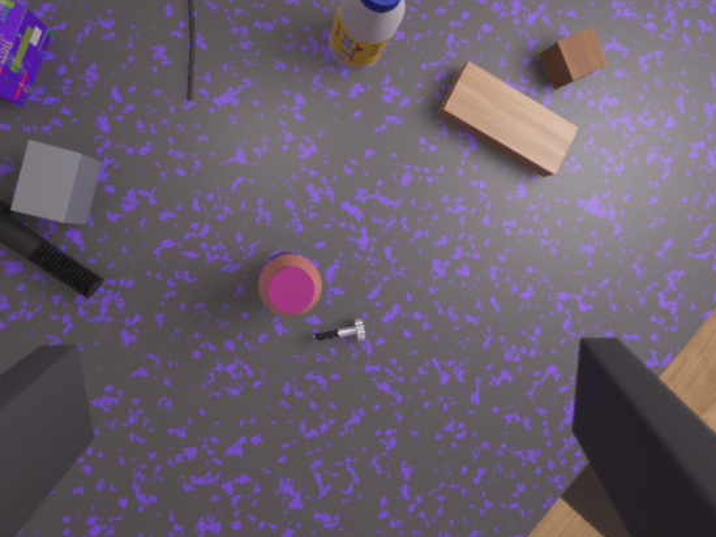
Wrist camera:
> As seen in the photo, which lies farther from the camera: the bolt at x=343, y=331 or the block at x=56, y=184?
The bolt is farther.
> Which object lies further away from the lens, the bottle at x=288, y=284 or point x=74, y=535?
The more distant is point x=74, y=535.
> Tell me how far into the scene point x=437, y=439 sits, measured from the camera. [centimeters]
About 52.6 cm.
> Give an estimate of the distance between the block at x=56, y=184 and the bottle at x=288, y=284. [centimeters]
Close to 17.8 cm.
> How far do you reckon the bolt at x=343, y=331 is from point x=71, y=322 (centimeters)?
approx 21.3 cm
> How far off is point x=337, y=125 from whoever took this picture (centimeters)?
Depth: 49.8 cm.
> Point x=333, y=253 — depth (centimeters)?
Roughly 50.3 cm from the viewpoint.
